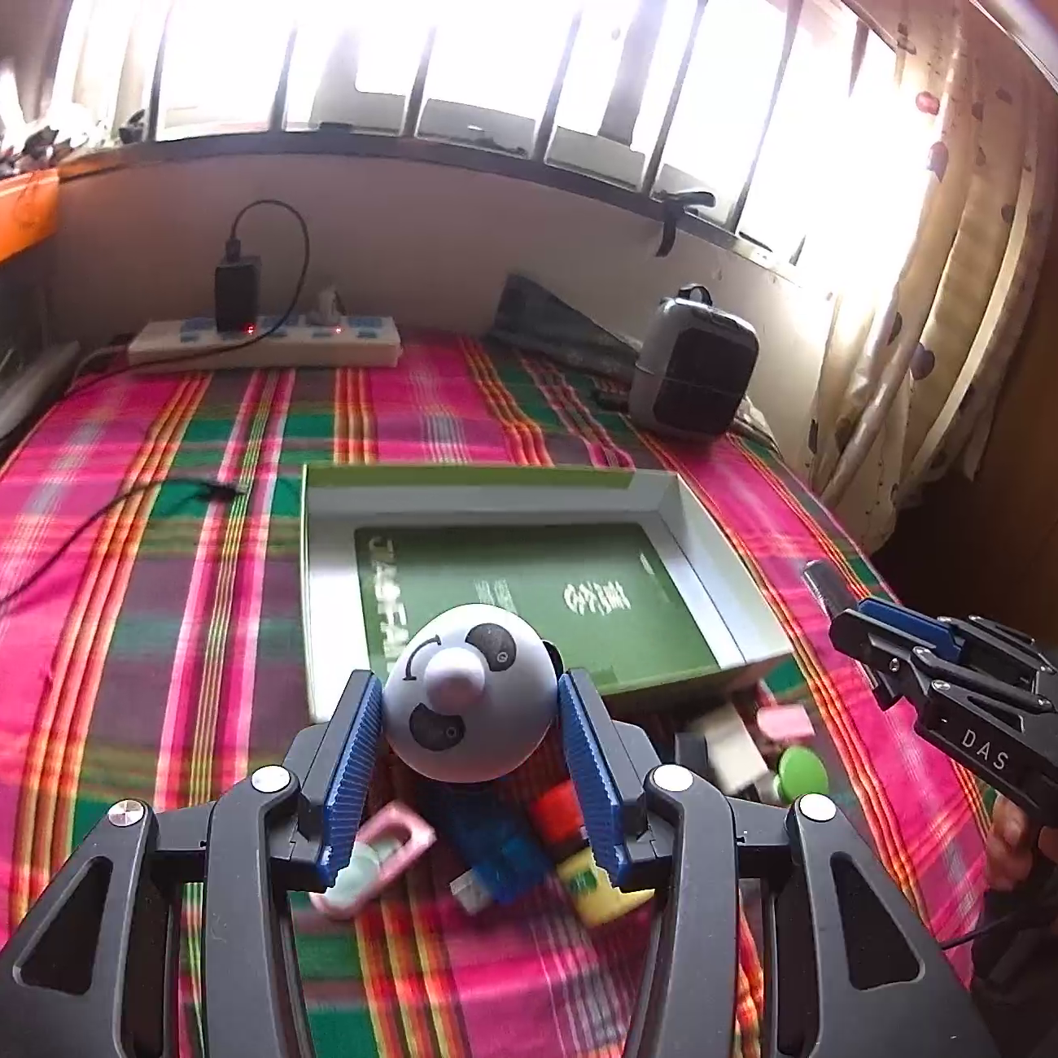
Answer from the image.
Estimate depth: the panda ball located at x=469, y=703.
Approximately 10.6 centimeters.
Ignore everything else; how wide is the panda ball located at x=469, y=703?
Approximately 3.9 centimeters.
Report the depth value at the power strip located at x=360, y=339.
Somewhere near 41.6 centimeters.
